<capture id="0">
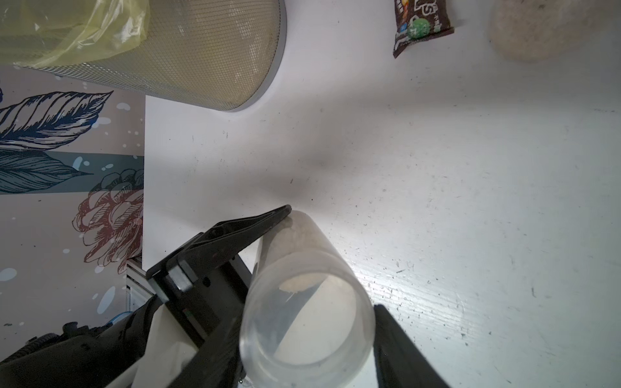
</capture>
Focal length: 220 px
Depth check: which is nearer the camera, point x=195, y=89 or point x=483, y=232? point x=483, y=232
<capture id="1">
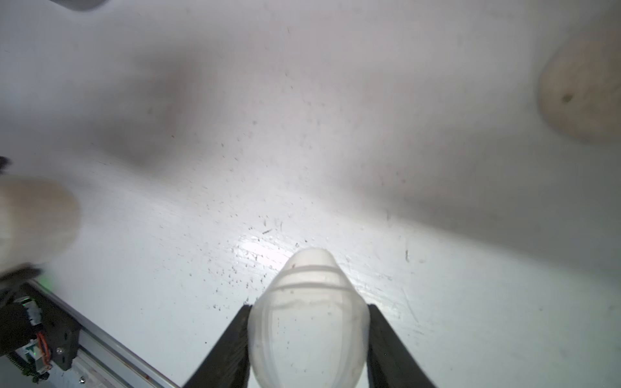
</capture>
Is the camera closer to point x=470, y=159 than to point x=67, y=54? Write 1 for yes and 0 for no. 1
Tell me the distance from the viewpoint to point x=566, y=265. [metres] 0.137
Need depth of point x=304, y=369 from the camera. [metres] 0.085
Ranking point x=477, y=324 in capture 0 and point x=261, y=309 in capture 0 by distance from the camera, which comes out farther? point x=477, y=324 in capture 0
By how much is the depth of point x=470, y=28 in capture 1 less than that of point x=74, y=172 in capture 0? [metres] 0.343
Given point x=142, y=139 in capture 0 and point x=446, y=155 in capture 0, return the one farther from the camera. point x=142, y=139 in capture 0
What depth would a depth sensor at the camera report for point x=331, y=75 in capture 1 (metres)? 0.178
